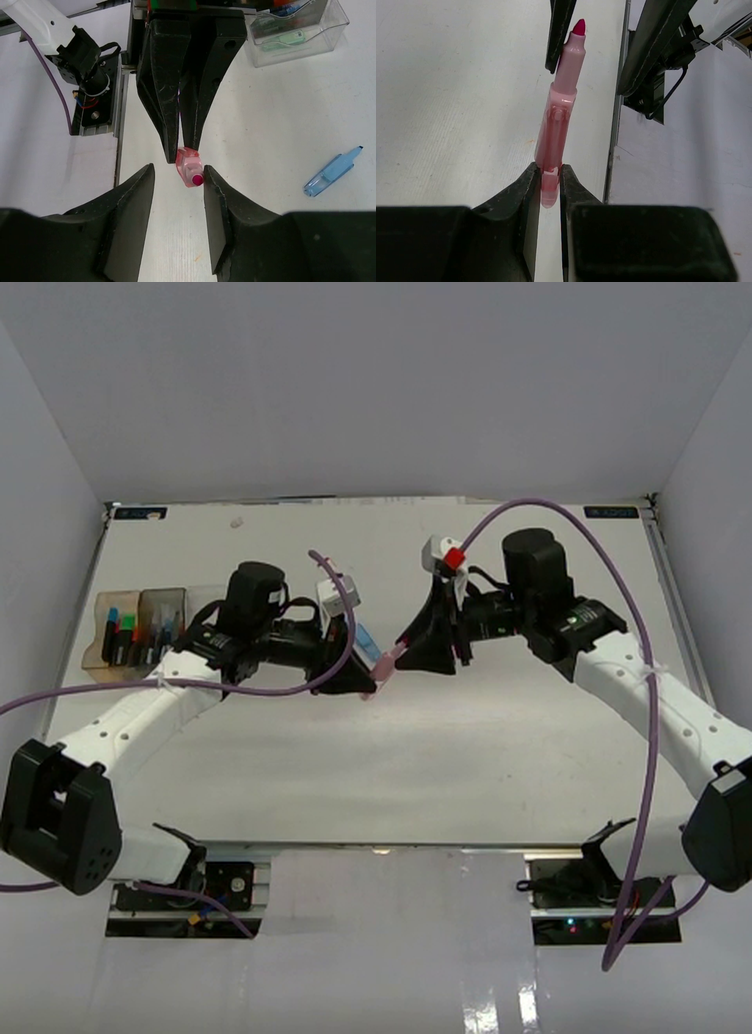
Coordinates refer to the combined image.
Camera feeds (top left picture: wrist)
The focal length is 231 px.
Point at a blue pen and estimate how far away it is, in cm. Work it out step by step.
Position in the image: (332, 171)
Endpoints: (306, 194), (362, 146)
Size in the image = √((362 - 306)² + (194 - 146)²) = 74 px
Real size ≈ 11.8 cm
Depth = focal length · real size / size in the image = 231 · 11.8 / 74 = 36.8 cm
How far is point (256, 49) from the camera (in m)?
0.423
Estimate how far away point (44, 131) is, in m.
0.534
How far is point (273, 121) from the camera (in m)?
0.415
